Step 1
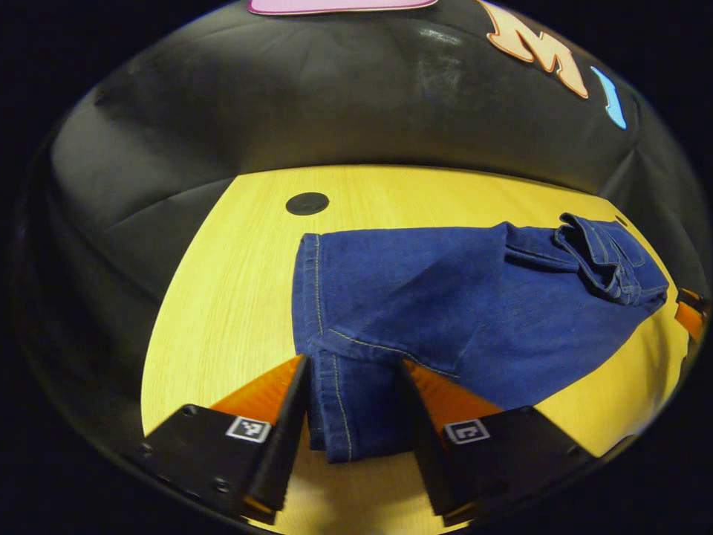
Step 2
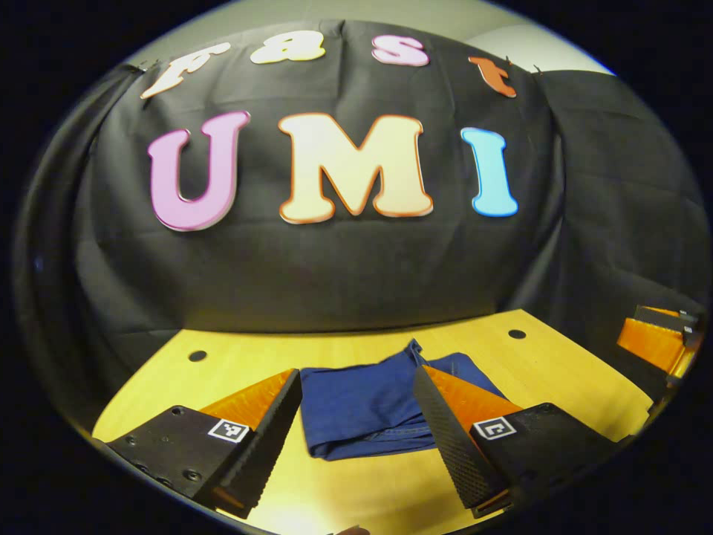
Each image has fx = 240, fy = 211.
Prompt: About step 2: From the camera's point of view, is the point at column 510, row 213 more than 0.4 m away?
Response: yes

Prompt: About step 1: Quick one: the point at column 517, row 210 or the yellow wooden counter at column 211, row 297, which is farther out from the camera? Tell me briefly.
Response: I'd go with the point at column 517, row 210.

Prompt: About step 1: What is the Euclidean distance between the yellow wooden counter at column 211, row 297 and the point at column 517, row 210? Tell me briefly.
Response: Close to 0.429 m.

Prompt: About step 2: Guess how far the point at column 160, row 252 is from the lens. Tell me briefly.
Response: Maybe 0.445 m.

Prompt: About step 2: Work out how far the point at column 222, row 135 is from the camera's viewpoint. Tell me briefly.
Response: Around 0.388 m.

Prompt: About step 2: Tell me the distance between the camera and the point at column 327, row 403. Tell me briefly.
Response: That's 0.343 m.

